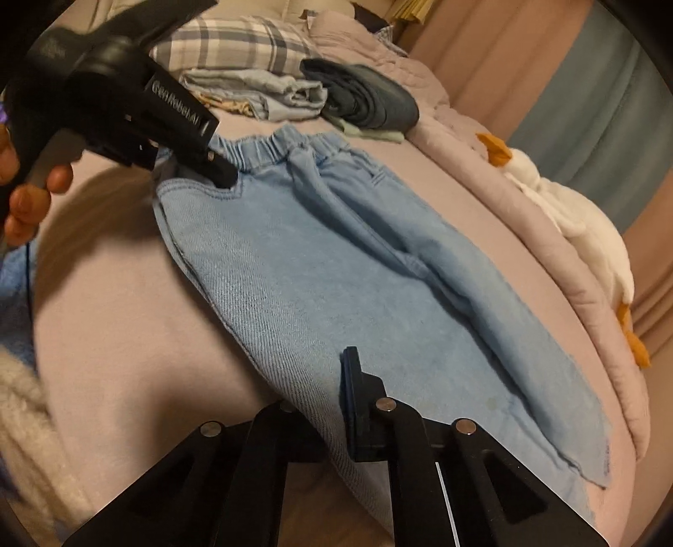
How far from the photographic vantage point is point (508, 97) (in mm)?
787

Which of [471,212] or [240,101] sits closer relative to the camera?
[240,101]

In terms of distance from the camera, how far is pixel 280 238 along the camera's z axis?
14.4 centimetres

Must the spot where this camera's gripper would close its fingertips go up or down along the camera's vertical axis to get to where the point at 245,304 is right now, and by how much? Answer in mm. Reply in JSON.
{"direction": "up", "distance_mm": 30}

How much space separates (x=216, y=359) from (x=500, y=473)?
11.4 cm

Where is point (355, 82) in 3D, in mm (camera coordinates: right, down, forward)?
(29, -351, 343)

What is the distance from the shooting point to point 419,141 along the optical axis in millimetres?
499

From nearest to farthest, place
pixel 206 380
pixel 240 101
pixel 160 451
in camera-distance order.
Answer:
pixel 160 451
pixel 206 380
pixel 240 101

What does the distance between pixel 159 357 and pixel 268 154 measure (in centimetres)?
14.1

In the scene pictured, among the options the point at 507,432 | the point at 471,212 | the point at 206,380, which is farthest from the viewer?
the point at 471,212

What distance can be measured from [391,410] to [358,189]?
0.157m

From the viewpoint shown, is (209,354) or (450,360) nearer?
(209,354)

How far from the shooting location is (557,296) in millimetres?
343

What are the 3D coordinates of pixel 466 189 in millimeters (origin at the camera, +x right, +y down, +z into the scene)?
(262, -201, 461)

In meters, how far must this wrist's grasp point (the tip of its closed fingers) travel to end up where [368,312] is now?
0.030

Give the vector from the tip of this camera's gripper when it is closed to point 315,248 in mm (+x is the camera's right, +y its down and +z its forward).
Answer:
(-15, -59, 23)

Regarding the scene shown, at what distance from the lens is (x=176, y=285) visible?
11.4 cm

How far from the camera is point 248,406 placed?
3.85 inches

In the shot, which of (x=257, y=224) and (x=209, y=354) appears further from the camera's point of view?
(x=257, y=224)

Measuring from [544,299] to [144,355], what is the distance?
0.450m

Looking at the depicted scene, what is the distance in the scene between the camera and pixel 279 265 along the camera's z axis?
0.433 ft

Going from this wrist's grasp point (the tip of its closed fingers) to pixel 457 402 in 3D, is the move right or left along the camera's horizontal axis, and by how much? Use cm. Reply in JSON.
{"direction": "right", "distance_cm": 6.6}

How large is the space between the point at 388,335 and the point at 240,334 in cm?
7.9

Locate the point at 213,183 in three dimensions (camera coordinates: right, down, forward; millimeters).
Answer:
(-74, -62, 132)

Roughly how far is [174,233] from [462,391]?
0.568 feet

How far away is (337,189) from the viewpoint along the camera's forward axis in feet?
0.591

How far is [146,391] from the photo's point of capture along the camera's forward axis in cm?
7.9
